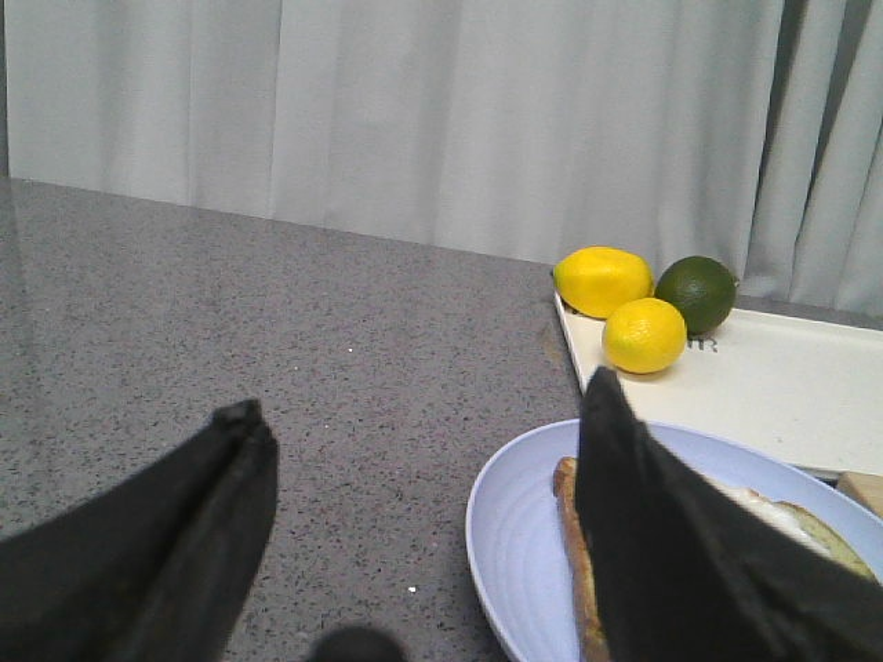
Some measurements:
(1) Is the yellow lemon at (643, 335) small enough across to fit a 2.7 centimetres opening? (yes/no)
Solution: no
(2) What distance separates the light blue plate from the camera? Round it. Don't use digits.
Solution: thirty-one centimetres
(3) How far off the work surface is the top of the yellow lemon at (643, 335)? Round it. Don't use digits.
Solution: five centimetres
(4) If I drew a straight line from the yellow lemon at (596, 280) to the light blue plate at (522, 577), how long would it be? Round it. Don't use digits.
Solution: thirty-three centimetres
